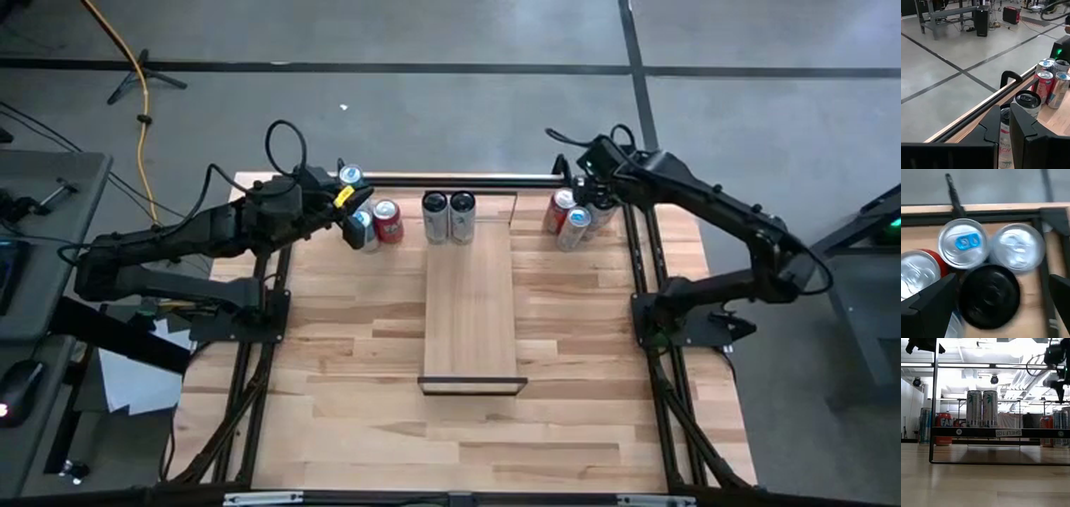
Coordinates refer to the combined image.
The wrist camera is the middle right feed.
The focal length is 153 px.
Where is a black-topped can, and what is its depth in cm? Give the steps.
Pixel: (989, 292)
Edge pixels: (989, 264), (989, 329)
Apparent span = 329 - 264 = 65 px
Actual span ~ 5.3 cm
Distance = focal length * actual span / apparent span = 153 * 5.3 / 65 = 12.5 cm
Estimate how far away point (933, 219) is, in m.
0.287
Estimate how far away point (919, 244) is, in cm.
28.9
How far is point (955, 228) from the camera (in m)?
0.163
